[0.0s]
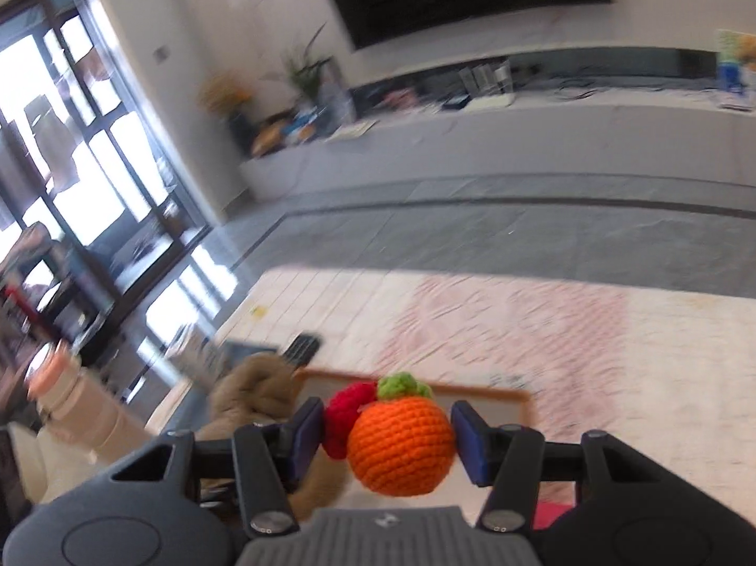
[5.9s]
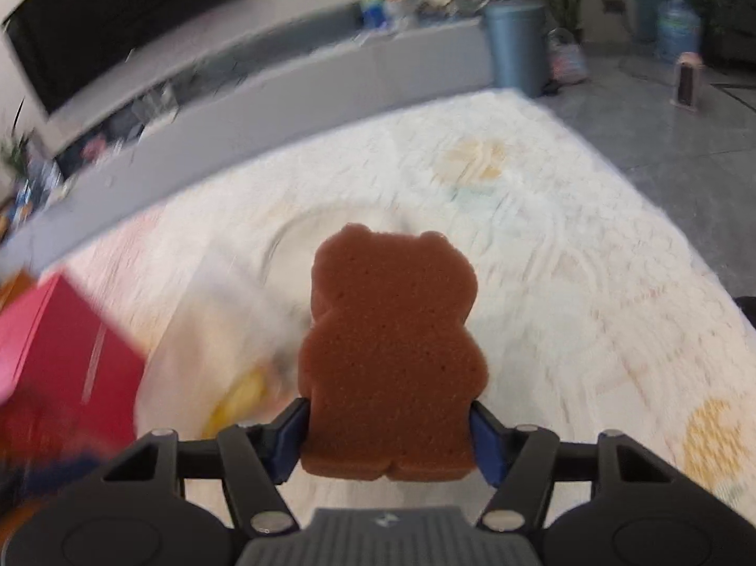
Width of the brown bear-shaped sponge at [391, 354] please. 2.3in
